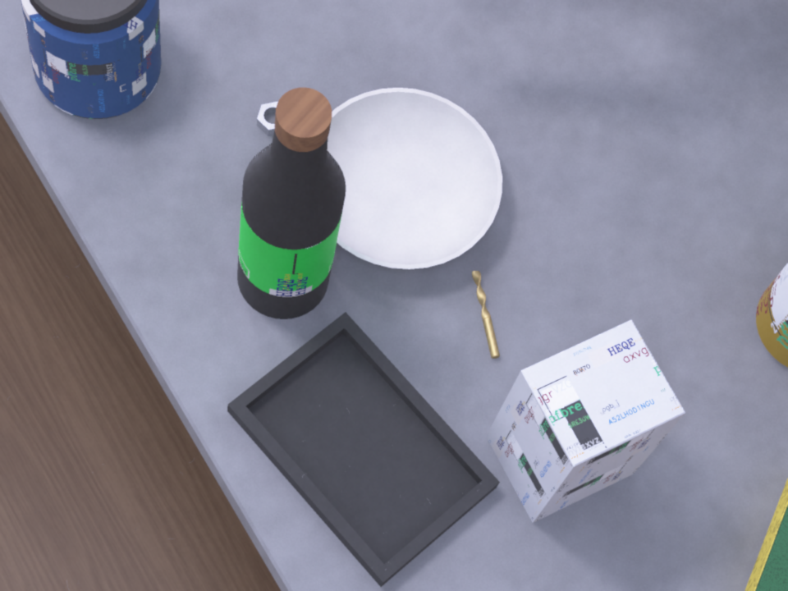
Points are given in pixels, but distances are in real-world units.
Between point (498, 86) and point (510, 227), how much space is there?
10.7 cm

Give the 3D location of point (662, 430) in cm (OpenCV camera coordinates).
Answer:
(15.6, 7.8, 101.2)

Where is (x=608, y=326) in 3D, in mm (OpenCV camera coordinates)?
(142, 20, 1150)

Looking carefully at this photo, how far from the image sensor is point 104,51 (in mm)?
1078

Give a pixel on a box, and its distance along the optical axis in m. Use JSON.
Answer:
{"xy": [583, 420], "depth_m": 0.986}

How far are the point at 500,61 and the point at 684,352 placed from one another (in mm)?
241

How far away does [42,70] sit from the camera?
1.12m

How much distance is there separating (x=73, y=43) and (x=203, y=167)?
0.14m

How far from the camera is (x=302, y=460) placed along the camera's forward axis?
1.09 m

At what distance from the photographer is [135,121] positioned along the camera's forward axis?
3.833 feet

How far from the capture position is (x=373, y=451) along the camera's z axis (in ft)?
3.60

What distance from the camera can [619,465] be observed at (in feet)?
3.45

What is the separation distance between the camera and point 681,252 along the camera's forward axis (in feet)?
3.86

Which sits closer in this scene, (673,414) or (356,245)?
(673,414)

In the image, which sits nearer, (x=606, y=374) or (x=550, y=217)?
(x=606, y=374)

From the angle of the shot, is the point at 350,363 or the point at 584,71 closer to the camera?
the point at 350,363

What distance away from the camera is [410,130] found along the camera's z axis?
1177mm

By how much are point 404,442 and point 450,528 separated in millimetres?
61

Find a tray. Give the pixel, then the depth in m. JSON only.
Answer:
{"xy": [363, 448], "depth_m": 1.098}
